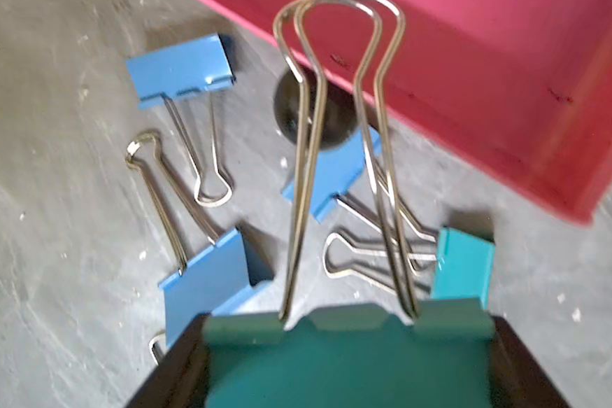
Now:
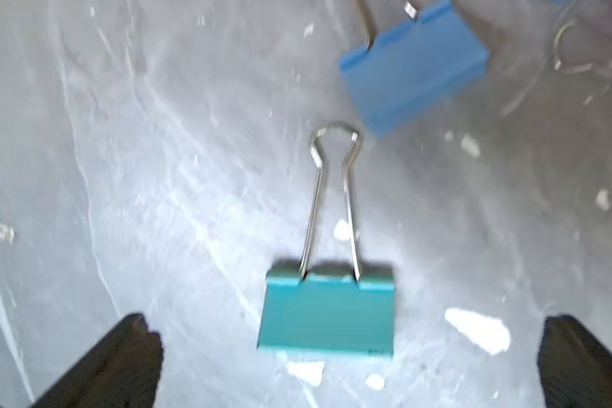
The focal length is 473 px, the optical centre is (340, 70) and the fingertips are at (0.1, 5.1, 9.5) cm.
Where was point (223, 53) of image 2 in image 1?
[82, 279]
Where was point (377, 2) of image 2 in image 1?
[189, 230]
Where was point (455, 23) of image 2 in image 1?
[241, 247]
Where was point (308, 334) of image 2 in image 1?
out of view
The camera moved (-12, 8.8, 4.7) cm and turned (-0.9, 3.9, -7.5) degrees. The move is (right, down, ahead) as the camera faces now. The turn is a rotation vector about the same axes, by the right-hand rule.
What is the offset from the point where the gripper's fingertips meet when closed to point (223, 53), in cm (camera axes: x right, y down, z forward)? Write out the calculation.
In image 1: (82, 279)
Lens distortion: small
With the camera's turn undone = (82, 279) rotated by (0.9, -3.9, 7.5) degrees = (14, 240)
Disparity in x = 14 - 223 = -209 px
Pixels from centre = 14 - 340 = -326 px
Depth = (focal length · move right - pixels from centre · move ahead) / disparity = (473 · (-12) - (-326) · 4.7) / (-209) = (-5676 - (-1532.2)) / (-209) = -4143.8 / (-209) = 19.8 cm
Right of the camera = (x - centre x) · depth / focal length = (223 - 340) · 19.8 / 473 = -4.9 cm
Down from the camera = (y - centre y) · depth / focal length = (53 - 70) · 19.8 / 473 = -0.7 cm
Offset = (right, down, depth) - fingertips = (-4.9, -0.7, 19.8) - (0.1, 5.1, 9.5) = (-5.0, -5.8, 10.3) cm
Would the fingertips close on that exact spot? no
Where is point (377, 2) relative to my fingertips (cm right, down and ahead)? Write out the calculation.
In image 1: (189, 230)
Lens distortion: small
With the camera's turn undone = (189, 230) rotated by (0.9, -3.9, 7.5) degrees = (134, 202)
Disparity in x = 134 - 377 = -243 px
Pixels from centre = 134 - 340 = -206 px
Depth = (focal length · move right - pixels from centre · move ahead) / disparity = (473 · (-12) - (-206) · 4.7) / (-243) = (-5676 - (-968.2)) / (-243) = -4707.8 / (-243) = 19.4 cm
Right of the camera ≈ 1.5 cm
Down from the camera ≈ -2.6 cm
Offset = (right, down, depth) - fingertips = (1.5, -2.6, 19.4) - (0.1, 5.1, 9.5) = (1.4, -7.7, 9.9) cm
Would the fingertips close on that exact spot? no
